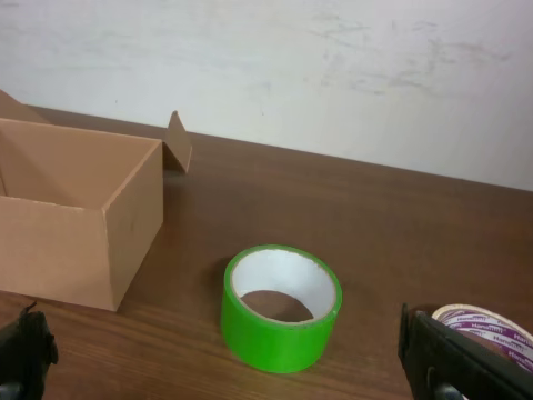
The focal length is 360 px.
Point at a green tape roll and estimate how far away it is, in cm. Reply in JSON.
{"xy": [280, 346], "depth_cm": 24.7}
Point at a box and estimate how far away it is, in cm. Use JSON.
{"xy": [70, 187], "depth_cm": 40.2}
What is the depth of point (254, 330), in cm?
24.7
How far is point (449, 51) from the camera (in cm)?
49.5
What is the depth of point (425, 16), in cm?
48.1
